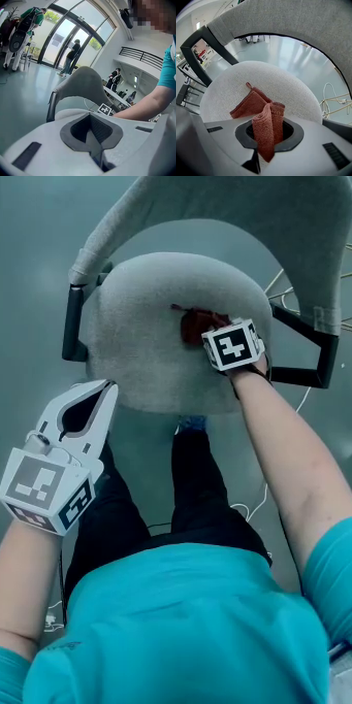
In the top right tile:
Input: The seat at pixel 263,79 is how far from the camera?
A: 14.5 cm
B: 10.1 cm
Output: A
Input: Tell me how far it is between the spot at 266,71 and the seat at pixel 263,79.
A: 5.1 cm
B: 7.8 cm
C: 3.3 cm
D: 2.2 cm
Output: C
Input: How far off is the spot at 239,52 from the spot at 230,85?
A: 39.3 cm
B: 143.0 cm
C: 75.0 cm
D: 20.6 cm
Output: B
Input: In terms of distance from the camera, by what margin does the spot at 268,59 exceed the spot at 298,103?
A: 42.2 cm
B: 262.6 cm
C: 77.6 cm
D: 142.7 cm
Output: C
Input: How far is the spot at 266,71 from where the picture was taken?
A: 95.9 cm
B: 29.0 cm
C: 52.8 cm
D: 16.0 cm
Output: D
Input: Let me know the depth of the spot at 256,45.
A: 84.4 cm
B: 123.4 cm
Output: B
